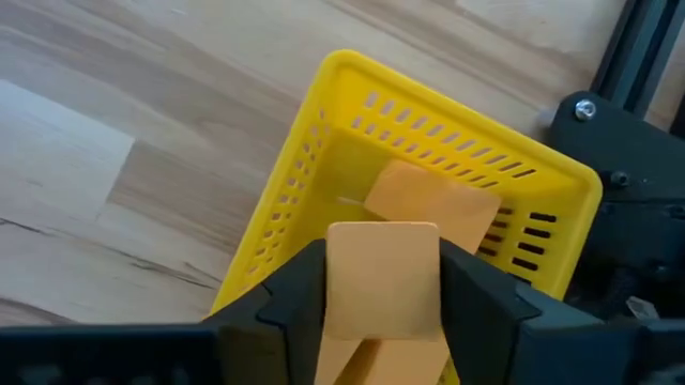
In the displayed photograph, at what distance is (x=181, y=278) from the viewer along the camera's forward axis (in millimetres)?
169

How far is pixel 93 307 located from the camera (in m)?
0.165

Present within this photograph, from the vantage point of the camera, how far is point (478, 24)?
0.610 ft

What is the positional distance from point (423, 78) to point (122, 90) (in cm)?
14.9

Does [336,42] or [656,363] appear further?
[336,42]

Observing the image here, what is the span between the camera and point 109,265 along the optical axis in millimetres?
165

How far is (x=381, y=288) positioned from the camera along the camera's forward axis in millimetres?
89

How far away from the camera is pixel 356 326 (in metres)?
0.088

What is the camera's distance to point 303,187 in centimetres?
15.7

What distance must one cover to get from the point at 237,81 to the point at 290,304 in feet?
0.450

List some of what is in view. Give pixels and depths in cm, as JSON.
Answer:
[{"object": "orange bar", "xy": [382, 280], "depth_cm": 8.9}]

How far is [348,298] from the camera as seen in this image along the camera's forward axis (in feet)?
0.291

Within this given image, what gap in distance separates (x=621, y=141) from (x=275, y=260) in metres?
0.176

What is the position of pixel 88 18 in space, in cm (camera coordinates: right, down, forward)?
(-12.4, -8.3, 16.2)

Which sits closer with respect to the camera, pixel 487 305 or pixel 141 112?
pixel 487 305

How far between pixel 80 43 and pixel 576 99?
238mm

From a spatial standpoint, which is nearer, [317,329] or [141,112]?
[317,329]

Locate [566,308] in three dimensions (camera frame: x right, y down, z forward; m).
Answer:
(0.040, 0.021, 0.063)
